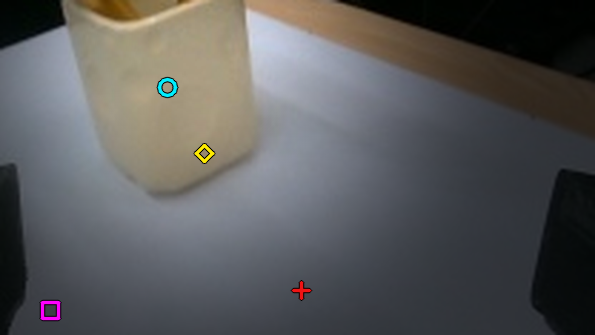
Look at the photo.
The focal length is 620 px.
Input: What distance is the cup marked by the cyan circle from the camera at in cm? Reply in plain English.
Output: I'd say 31.0cm.
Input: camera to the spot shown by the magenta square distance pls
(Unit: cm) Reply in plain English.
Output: 28.6cm or so.
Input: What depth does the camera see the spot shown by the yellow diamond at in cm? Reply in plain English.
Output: The depth is 34.7cm.
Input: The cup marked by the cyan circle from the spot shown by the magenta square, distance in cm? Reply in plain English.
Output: Looks like 12.4cm.
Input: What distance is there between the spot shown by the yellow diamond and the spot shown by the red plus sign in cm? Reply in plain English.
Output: They're about 10.2cm apart.
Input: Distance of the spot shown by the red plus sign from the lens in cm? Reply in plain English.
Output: 29.1cm from the camera.
